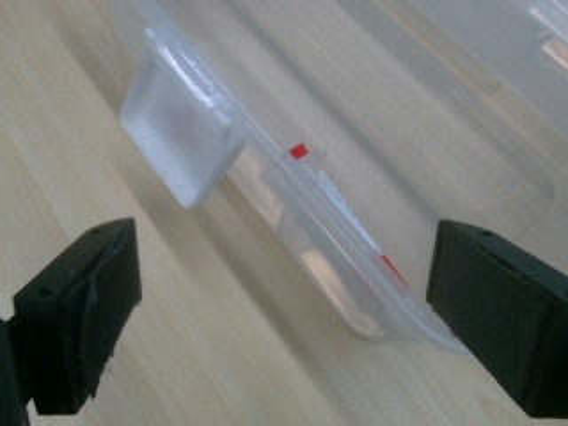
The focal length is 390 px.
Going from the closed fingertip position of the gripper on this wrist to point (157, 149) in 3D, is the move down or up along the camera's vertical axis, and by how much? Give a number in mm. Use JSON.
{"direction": "up", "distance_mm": 41}

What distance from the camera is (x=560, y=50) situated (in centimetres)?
30.6

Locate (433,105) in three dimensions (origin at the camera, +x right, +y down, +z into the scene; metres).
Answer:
(0.104, -0.075, 0.281)

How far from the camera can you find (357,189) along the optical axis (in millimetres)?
254

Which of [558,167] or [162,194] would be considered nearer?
[162,194]

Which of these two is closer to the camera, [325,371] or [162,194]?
[325,371]

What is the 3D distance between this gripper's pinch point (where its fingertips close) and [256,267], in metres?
0.124

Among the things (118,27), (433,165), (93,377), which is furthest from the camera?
(118,27)

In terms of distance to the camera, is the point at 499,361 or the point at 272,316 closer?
the point at 499,361

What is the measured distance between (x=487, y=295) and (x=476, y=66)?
0.863 feet

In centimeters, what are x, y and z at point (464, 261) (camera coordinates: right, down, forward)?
(4.0, 1.1, 9.1)

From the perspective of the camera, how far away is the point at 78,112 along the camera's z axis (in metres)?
0.258

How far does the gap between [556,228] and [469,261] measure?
212mm

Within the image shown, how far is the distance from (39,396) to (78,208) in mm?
195

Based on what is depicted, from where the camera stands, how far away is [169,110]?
190mm

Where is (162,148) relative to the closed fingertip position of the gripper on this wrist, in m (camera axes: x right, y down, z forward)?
(-0.060, -0.042, 0.080)

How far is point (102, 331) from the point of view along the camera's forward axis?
0.074m

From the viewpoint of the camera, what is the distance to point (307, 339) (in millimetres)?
223

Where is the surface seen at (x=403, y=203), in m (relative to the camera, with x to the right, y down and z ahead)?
(0.076, -0.006, 0.254)

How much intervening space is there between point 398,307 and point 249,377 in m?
0.090

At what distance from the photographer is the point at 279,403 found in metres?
0.210

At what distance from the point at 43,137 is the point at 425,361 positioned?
0.281 m

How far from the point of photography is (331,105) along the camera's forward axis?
0.274 meters

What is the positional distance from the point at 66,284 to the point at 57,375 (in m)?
0.016

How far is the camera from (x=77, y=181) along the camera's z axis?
0.788 feet

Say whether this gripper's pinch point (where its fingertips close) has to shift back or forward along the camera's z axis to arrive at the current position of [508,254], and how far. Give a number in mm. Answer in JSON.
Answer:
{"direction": "back", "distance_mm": 30}

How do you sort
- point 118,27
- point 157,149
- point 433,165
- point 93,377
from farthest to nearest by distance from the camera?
point 118,27 > point 433,165 > point 157,149 > point 93,377
